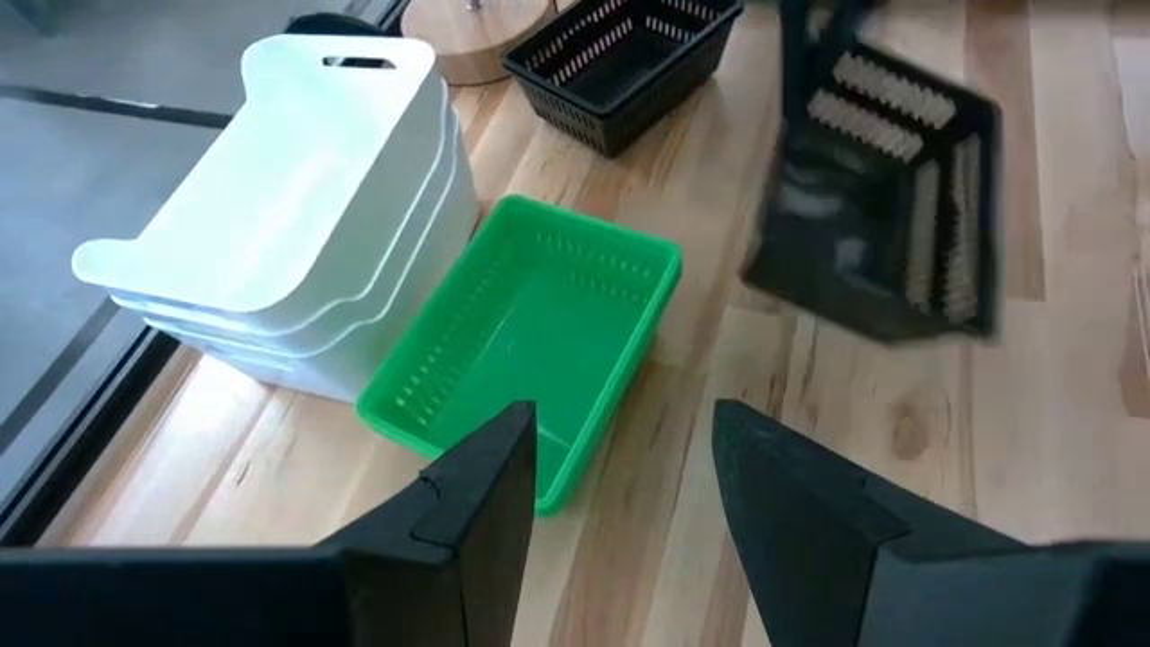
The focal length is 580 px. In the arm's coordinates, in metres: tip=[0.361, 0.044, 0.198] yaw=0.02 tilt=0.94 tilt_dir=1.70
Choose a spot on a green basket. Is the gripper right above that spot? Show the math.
Green basket: at (530, 342)
Where the gripper would land: (667, 604)
Offset right in the picture ≈ -0.074 m
Offset up in the picture ≈ 0.155 m
Picture right, in the arm's axes = (cos(yaw), sin(yaw)) = (cos(0.02), sin(0.02)) = (1.000, 0.020)
Picture up, in the arm's axes = (-sin(yaw), cos(yaw)) = (-0.020, 1.000)
Move = offset right × picture right + offset up × picture up = -0.074 × (1.000, 0.020) + 0.155 × (-0.020, 1.000) = (-0.077, 0.154) m
Goal = tip + move = (0.361, 0.044) + (-0.077, 0.154) = (0.284, 0.198) m
Distance to move = √((-0.077)² + 0.154²) = 0.172 m
Lined up (within 0.02 m)? 0.172 ≥ 0.02, so no
